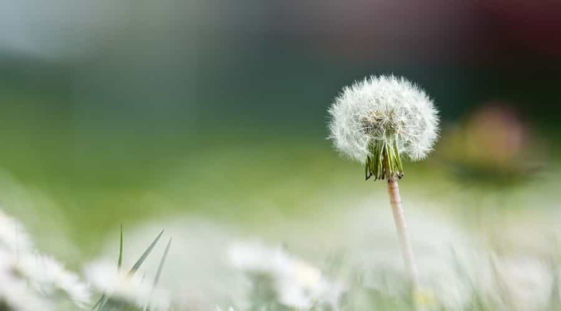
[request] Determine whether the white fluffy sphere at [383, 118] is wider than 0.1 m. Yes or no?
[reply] No.
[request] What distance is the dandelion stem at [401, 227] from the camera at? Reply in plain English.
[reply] The distance between the camera and the dandelion stem at [401, 227] comes out to 0.313 m.
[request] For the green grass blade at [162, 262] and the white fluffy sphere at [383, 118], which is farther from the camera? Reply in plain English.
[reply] Of the two, the green grass blade at [162, 262] and the white fluffy sphere at [383, 118], the farther is the white fluffy sphere.
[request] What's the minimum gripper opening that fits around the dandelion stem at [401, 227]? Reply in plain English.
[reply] The width across the dandelion stem at [401, 227] works out to 0.004 m.
